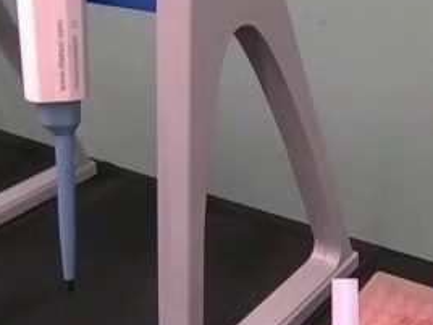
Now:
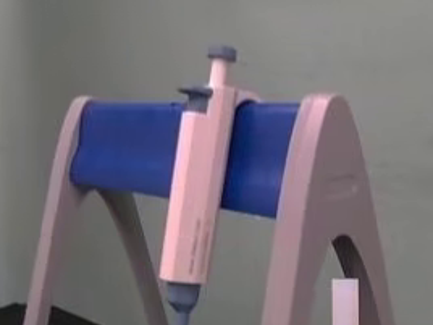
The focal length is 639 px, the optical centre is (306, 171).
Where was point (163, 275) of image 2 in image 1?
[29, 96]
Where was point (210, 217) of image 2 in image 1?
[75, 15]
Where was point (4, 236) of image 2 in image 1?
out of view
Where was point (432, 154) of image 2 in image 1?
out of view
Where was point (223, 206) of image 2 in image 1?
out of view
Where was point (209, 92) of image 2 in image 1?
out of view
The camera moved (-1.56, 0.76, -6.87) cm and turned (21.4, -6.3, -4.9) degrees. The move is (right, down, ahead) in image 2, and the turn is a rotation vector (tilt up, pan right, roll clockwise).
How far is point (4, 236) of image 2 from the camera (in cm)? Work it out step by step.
In image 1: out of view, so can't triangulate
Depth ≈ 149.7 cm
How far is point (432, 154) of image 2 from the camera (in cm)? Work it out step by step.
In image 1: out of view, so can't triangulate
Depth ≈ 74.4 cm
